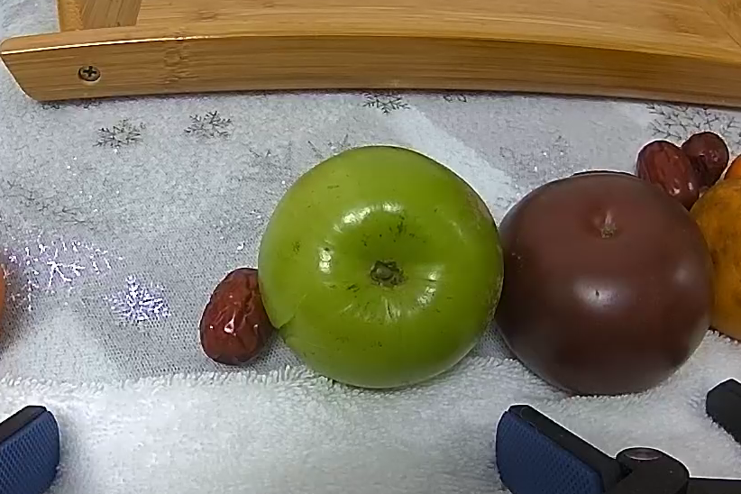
Query: How wide is the green apple, so I know how far to open the claw?
a. 0.05 m
b. 0.11 m
Result: a. 0.05 m
Query: The red date located at [237, 325] is how far from the camera?
a. 0.10 m
b. 0.16 m
Result: b. 0.16 m
